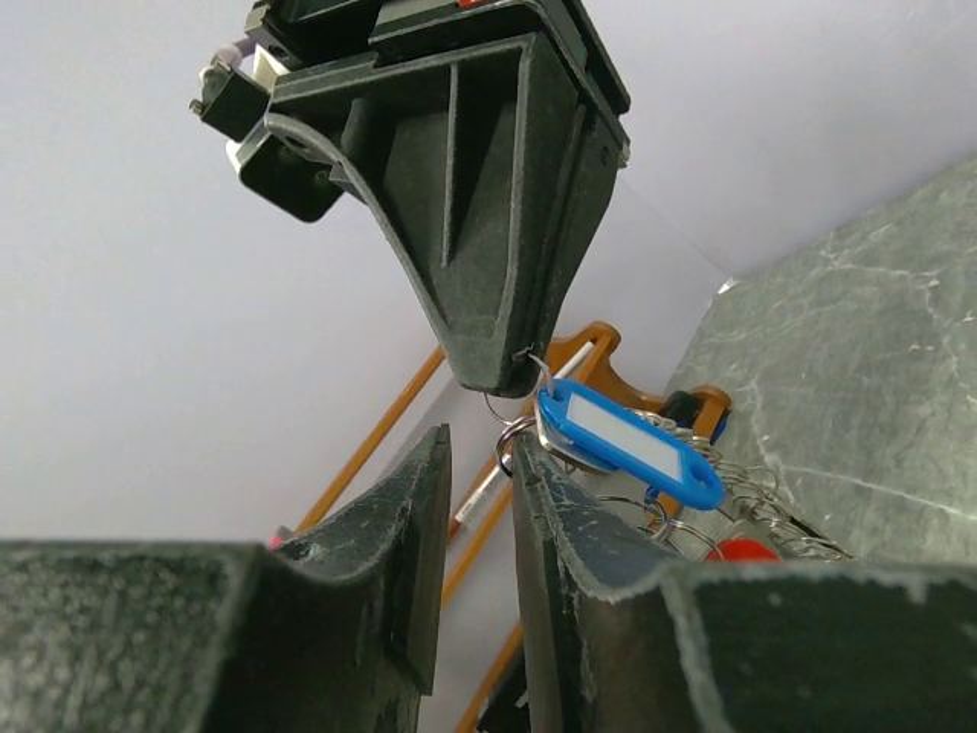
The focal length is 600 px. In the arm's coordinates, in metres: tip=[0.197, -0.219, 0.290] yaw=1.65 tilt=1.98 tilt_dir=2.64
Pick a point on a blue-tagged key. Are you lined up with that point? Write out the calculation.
Blue-tagged key: pixel (596, 423)
Spot straight below the gripper: below the picture
Gap right in the picture ≈ 0.021 m
Gap up in the picture ≈ -0.012 m (measured parallel to the ground, though from here the point appears above the landing spot)
Picture right, in the arm's axes = (cos(yaw), sin(yaw)) = (cos(1.65), sin(1.65)) = (-0.079, 0.997)
Picture up, in the arm's axes = (-sin(yaw), cos(yaw)) = (-0.997, -0.079)
Move = gap right · picture right + gap up · picture up = 0.021 · (-0.079, 0.997) + (-0.012) · (-0.997, -0.079) = (0.010, 0.022) m
New position = tip + move = (0.197, -0.219) + (0.010, 0.022) = (0.207, -0.197) m
Length of the move = √(0.010² + 0.022²) = 0.024 m
Lined up (within 0.02 m)? 0.024 ≥ 0.02, so no
